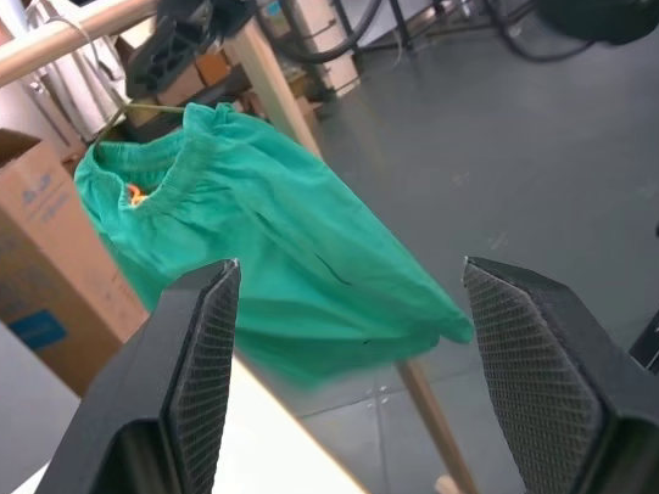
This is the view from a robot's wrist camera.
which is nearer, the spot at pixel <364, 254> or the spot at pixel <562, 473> spot at pixel <562, 473>
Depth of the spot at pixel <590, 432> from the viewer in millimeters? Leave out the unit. 63
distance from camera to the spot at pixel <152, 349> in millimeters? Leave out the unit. 70
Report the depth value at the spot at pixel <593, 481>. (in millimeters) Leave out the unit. 66
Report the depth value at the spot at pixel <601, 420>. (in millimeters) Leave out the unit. 62
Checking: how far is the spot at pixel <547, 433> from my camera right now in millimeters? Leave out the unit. 75
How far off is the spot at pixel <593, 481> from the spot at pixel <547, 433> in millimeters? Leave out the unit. 10
